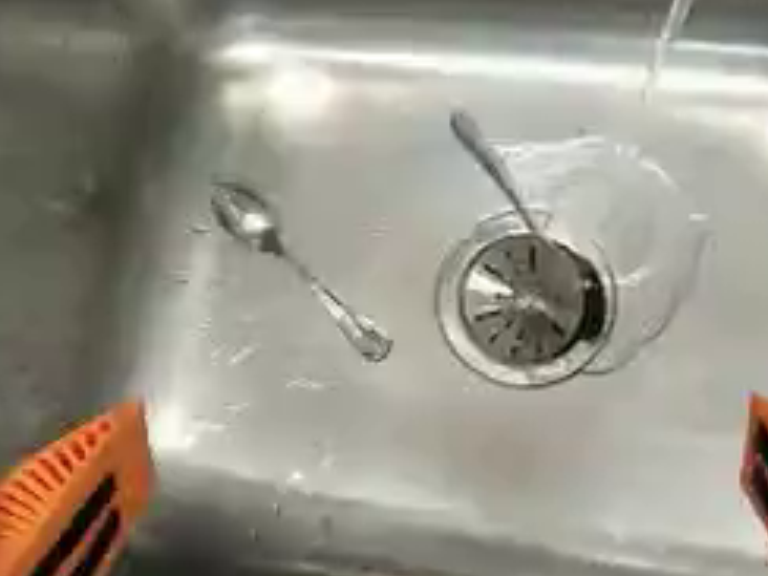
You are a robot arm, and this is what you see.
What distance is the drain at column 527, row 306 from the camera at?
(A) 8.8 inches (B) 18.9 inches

(B) 18.9 inches

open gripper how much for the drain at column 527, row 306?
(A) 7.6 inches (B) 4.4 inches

(B) 4.4 inches

